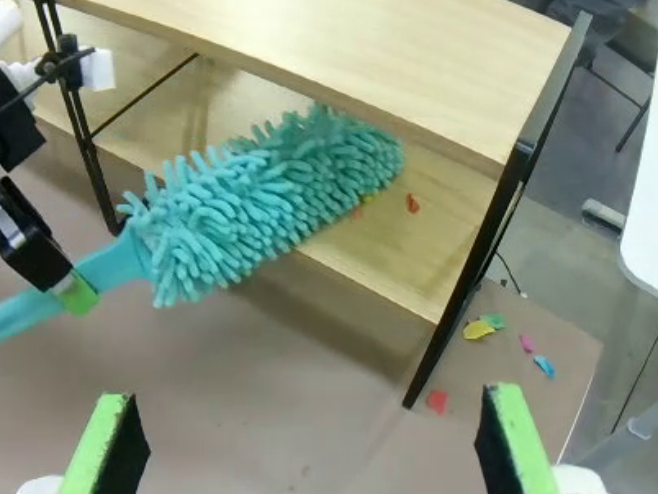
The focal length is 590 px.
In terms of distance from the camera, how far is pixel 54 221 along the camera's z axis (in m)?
0.709

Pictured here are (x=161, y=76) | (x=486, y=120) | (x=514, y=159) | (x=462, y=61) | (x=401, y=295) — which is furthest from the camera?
(x=161, y=76)

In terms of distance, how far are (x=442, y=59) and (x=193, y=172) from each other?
20.3 cm

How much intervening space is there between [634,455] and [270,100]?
1.242 meters

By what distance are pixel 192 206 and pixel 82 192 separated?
0.398 m

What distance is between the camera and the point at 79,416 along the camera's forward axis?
55.8 centimetres

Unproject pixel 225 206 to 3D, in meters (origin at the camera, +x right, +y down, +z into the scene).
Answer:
(-0.076, -0.030, 0.430)

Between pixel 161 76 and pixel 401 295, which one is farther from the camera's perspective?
pixel 161 76

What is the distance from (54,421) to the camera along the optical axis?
0.552 metres

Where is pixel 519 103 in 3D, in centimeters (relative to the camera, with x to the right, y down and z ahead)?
(12.5, -9.3, 36.5)

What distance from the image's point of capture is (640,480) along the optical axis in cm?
123.0

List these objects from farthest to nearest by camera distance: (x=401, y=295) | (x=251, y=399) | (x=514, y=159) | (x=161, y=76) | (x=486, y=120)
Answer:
1. (x=161, y=76)
2. (x=251, y=399)
3. (x=401, y=295)
4. (x=486, y=120)
5. (x=514, y=159)

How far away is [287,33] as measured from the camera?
396 millimetres

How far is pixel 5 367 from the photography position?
582mm

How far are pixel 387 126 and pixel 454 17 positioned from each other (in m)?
0.137

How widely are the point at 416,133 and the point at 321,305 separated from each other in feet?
1.144

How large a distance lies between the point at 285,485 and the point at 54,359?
0.941 ft

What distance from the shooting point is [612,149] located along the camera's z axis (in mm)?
1967

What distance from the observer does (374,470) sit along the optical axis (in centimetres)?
55.2

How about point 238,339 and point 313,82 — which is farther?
point 238,339

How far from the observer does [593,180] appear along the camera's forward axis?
1.860 m

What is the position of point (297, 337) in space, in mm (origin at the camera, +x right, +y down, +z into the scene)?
(-34, 99, 636)
